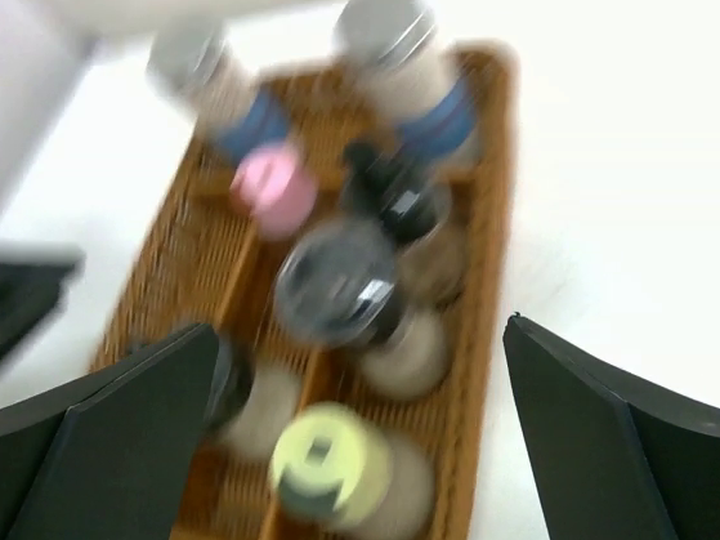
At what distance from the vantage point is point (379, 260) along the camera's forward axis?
0.799 feet

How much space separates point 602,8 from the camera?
1.470 feet

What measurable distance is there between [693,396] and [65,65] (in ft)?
3.055

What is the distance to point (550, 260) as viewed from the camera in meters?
0.357

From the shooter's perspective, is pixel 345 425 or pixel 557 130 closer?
pixel 345 425

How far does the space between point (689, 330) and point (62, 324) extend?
553 mm

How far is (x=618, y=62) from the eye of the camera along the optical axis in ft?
1.355

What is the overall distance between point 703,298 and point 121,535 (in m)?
0.337

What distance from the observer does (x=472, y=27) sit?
1.637 ft

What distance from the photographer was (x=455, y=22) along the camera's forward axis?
511mm

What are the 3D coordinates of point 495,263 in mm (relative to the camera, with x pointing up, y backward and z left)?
(4, -309, -83)

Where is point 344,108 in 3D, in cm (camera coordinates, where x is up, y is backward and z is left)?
(15.1, -47.5, 1.4)

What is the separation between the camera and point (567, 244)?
14.09 inches

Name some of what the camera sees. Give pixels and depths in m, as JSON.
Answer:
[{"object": "green cap", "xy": [329, 468], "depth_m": 0.228}]

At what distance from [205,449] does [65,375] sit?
0.222 metres

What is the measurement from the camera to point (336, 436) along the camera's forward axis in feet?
0.769

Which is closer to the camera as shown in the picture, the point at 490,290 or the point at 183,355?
the point at 183,355

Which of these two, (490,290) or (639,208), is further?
(639,208)
